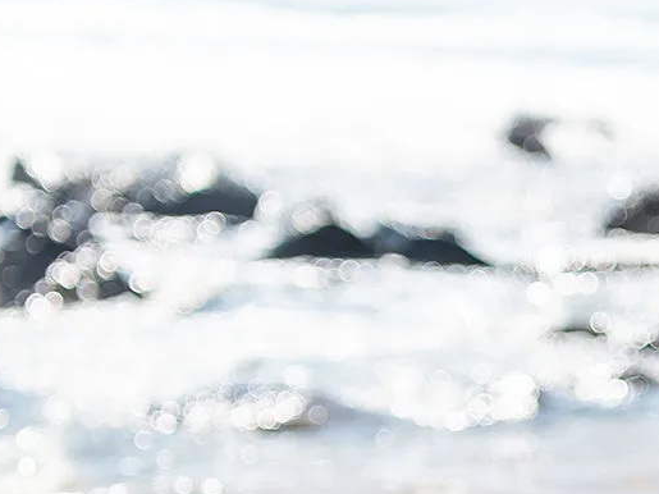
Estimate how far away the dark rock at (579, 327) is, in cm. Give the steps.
Endpoints: (554, 329), (607, 333)
Physical span ≈ 28.3 cm
Span in pixels = √((607 - 554)² + (333 - 329)²) = 53 px
Focal length ≈ 2020 px
Depth = focal length × physical span / span in pixels = 2020 × 28.3 / 53 = 1078.6 cm
